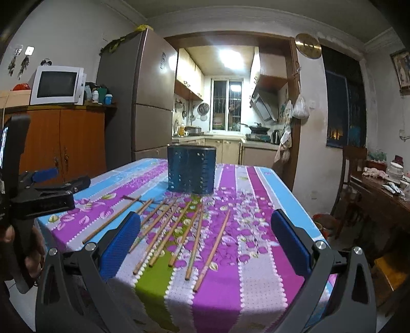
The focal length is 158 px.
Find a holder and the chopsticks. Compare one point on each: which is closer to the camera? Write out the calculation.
Holder: at (191, 169), depth ≈ 44.7 cm
Chopsticks: at (172, 234), depth ≈ 27.8 cm
Depths: 27.8 < 44.7
Closer: chopsticks
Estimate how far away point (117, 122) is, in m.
1.052
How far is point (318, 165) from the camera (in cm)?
140.3
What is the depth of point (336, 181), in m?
1.391
